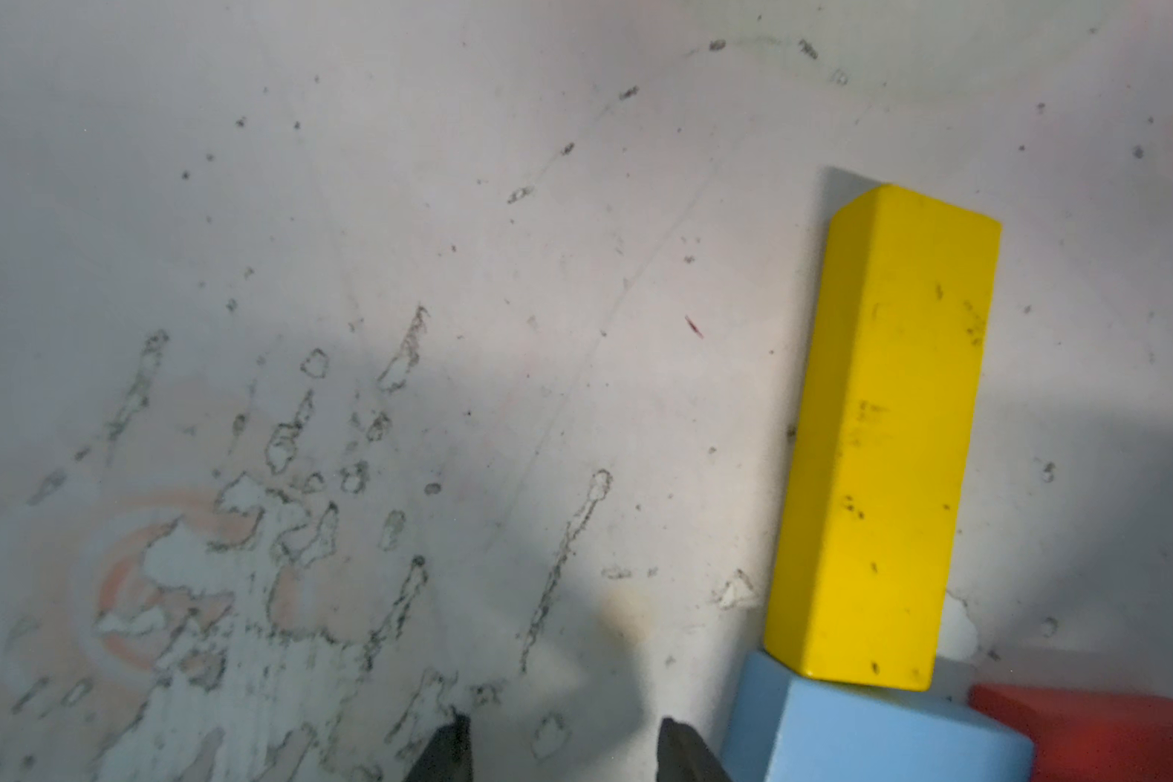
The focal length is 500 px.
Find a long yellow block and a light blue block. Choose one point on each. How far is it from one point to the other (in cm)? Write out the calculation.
Long yellow block: at (912, 252), depth ≈ 9.7 cm
Light blue block: at (877, 771), depth ≈ 9.7 cm
Difference across the image ≈ 9.4 cm
Depth difference = 9.7 - 9.7 = 0.0 cm
Straight-line distance = sqrt(difference across the image^2 + depth difference^2) = sqrt(9.4^2 + 0.0^2) = 9.4 cm
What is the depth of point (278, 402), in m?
0.09
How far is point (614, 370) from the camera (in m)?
0.10
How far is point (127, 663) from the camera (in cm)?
8.7
